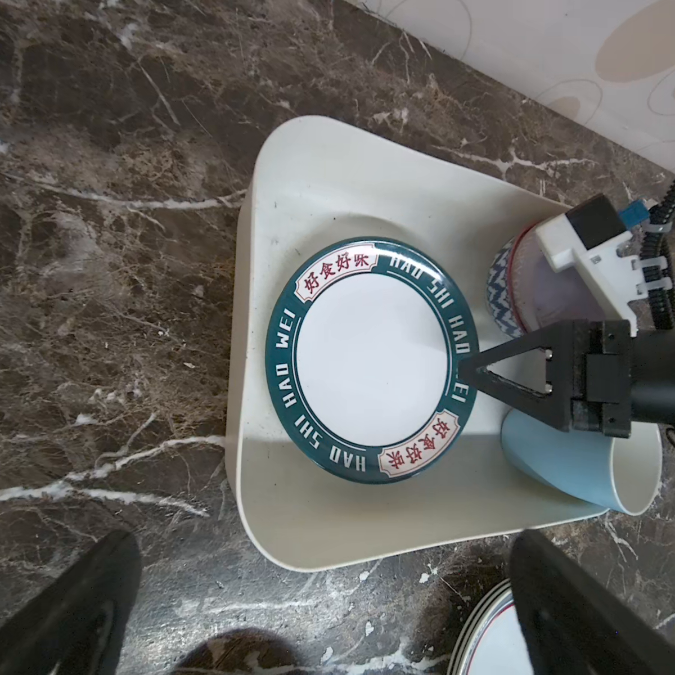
[request] left or right of the gripper, the bowl located at <504, 293>? Tell me briefly.
[reply] right
[request] Would moving the gripper 500 millimeters in its pointing direction leave it still before the bowl located at <504, 293>? Answer yes or no.
[reply] no
